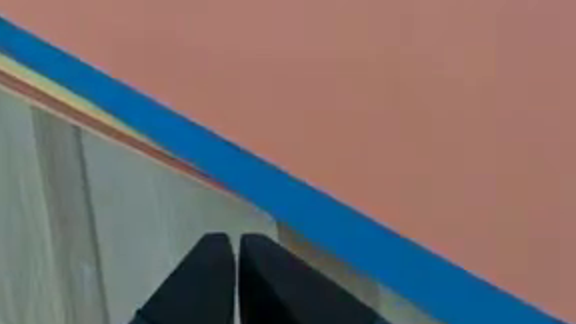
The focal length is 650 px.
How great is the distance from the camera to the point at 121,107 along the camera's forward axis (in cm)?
24.2

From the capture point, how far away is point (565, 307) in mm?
257

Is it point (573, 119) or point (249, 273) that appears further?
point (573, 119)

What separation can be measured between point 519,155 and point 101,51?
0.161 m

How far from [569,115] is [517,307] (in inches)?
2.89

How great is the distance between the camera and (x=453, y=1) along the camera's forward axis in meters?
0.253

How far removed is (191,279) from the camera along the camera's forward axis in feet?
0.272

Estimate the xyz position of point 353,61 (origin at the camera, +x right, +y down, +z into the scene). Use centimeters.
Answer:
(2.3, -3.8, 25.0)

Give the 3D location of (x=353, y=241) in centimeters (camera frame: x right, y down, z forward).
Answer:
(2.3, 3.0, 25.1)

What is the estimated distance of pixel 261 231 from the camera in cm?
25.2

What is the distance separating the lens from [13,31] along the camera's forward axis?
23.8 cm

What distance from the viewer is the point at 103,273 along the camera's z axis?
24.6cm

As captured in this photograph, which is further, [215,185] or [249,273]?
[215,185]

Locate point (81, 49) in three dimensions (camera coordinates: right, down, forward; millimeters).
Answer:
(-80, -44, 240)

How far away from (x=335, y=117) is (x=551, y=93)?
79 millimetres

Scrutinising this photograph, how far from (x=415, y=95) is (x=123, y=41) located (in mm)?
112

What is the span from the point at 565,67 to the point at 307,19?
9.6cm

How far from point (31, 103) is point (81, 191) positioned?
0.131 feet

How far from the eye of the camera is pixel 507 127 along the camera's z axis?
25.5cm

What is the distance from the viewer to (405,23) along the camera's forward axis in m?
0.251
